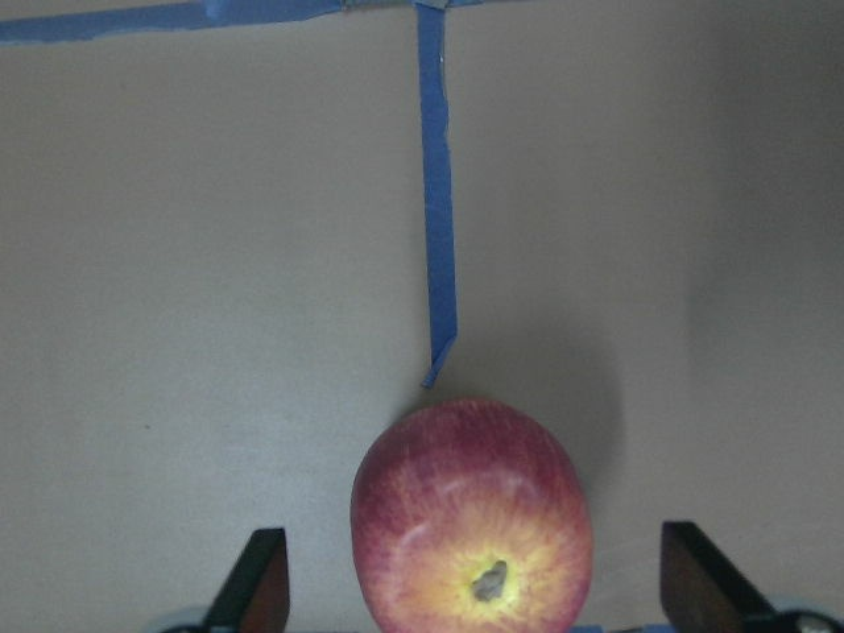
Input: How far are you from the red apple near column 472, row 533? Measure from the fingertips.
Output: ~0.9cm
